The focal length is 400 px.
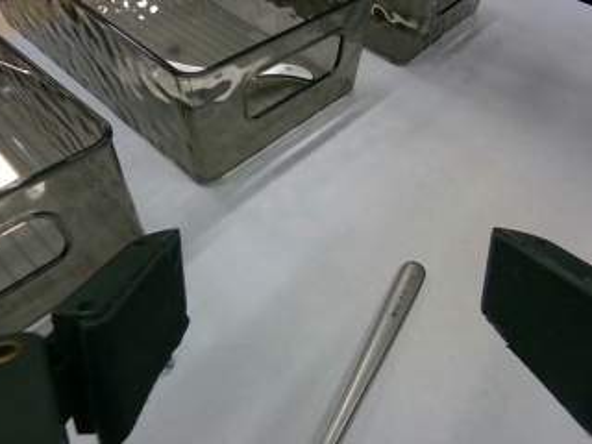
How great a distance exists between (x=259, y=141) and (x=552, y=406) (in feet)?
0.68

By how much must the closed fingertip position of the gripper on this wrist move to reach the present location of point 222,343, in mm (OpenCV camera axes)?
(-46, 49, 75)

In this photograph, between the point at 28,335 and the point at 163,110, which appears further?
the point at 163,110

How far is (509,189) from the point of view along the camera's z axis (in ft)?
0.85

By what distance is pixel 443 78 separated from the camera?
0.33 m

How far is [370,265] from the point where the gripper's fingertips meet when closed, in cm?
11.1

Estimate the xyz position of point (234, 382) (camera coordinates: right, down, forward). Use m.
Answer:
(-0.027, 0.071, 0.179)

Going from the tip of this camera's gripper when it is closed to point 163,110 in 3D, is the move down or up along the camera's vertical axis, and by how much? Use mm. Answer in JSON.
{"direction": "up", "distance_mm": 67}

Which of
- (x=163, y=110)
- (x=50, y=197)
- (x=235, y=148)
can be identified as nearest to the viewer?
(x=50, y=197)

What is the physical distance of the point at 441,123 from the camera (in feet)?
0.97

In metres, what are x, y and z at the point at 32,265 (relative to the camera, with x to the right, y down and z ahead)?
(-0.131, 0.022, 0.201)

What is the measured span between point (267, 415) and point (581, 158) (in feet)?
0.91

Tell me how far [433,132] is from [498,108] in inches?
2.69

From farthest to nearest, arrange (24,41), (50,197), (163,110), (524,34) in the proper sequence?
1. (524,34)
2. (24,41)
3. (163,110)
4. (50,197)

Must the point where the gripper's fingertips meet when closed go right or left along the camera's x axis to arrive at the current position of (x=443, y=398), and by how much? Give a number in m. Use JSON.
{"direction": "right", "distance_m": 0.055}

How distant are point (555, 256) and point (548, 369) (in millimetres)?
22

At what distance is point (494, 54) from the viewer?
359mm

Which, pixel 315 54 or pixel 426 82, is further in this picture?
pixel 426 82

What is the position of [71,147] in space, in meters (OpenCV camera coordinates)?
(-0.120, -0.040, 0.215)

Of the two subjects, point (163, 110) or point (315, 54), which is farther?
point (315, 54)

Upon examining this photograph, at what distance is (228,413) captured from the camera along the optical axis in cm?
17.1

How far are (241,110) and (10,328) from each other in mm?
150

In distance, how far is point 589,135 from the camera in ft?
0.99

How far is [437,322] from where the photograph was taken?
0.20m

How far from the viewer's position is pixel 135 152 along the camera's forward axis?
10.04 inches

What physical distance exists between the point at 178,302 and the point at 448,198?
20.4 centimetres

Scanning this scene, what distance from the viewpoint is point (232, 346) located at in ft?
0.62
